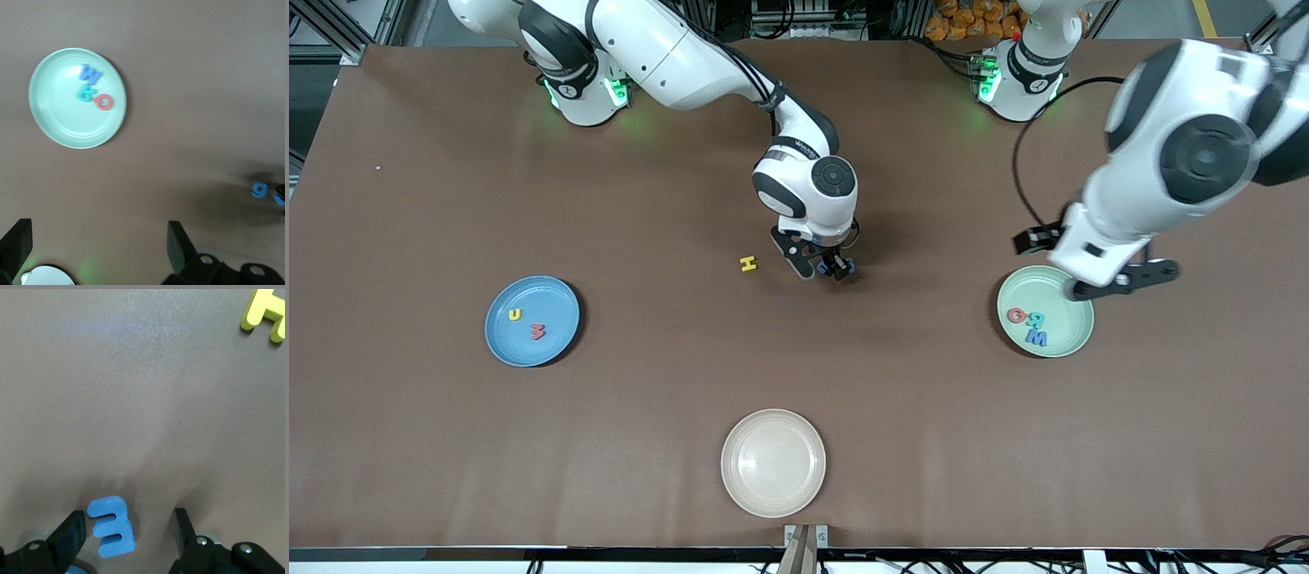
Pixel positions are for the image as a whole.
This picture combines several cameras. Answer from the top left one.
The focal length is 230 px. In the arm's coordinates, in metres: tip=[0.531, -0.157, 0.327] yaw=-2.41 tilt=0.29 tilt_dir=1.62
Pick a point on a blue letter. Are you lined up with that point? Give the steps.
Blue letter: at (259, 190)
Where the gripper would land: (139, 126)
Error right in the picture ≈ 0.248 m
Error up in the picture ≈ -0.129 m
Picture right, in the arm's axes = (cos(yaw), sin(yaw)) = (cos(-2.41), sin(-2.41)) = (-0.744, -0.668)
Picture up, in the arm's axes = (-sin(yaw), cos(yaw)) = (0.668, -0.744)
Move = error right * picture right + error up * picture up = 0.248 * (-0.744, -0.668) + (-0.129) * (0.668, -0.744) = (-0.271, -0.070) m
Goal = tip + move = (0.531, -0.157) + (-0.271, -0.070) = (0.260, -0.227) m
Length of the move = sqrt((-0.271)^2 + (-0.070)^2) = 0.280 m
Lined up (within 0.02 m)? 0.280 >= 0.02, so no
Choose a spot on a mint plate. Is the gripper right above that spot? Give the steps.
Mint plate: at (59, 107)
Where the gripper would land: (139, 126)
Error right in the picture ≈ -0.168 m
Error up in the picture ≈ 0.038 m
Picture right, in the arm's axes = (cos(yaw), sin(yaw)) = (cos(-2.41), sin(-2.41)) = (-0.744, -0.668)
Picture up, in the arm's axes = (-sin(yaw), cos(yaw)) = (0.668, -0.744)
Move = error right * picture right + error up * picture up = -0.168 * (-0.744, -0.668) + 0.038 * (0.668, -0.744) = (0.150, 0.084) m
Goal = tip + move = (0.531, -0.157) + (0.150, 0.084) = (0.681, -0.073) m
Length of the move = sqrt(0.150^2 + 0.084^2) = 0.172 m
Lined up (within 0.02 m)? 0.172 >= 0.02, so no
